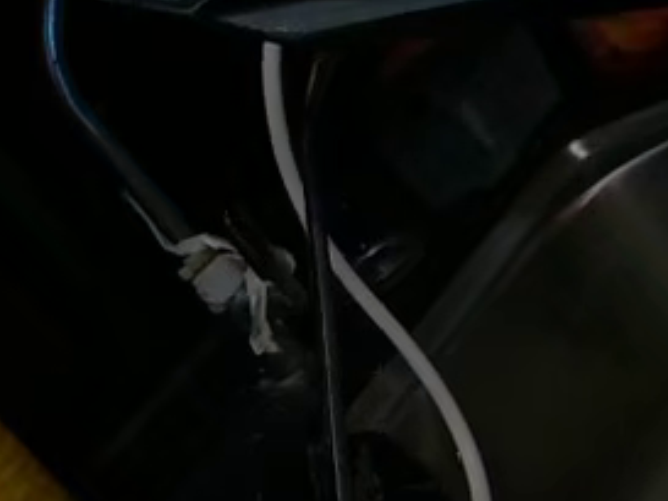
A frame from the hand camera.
If I drew a straight line from the surface at (231,260) to the surface at (30,221), how long would it be? A rough figure will do. Use a full sentence.

The real-world distance between the surface at (231,260) and the surface at (30,221) is approximately 13 cm.

I'm wondering how far the surface at (475,81) is from the surface at (659,377). A rough figure will do. Use a full sentence.

The real-world distance between the surface at (659,377) and the surface at (475,81) is approximately 24 cm.

Along the viewing direction, how far away is the surface at (475,81)? A rough figure will do. Use a full sentence.

Relative to the camera, the surface at (475,81) sits at a depth of 71 cm.

The surface at (666,277) and the surface at (522,250): distance? A rough figure will do. Use a full sentence.

Measured point to point, the surface at (666,277) and the surface at (522,250) are 10 cm apart.

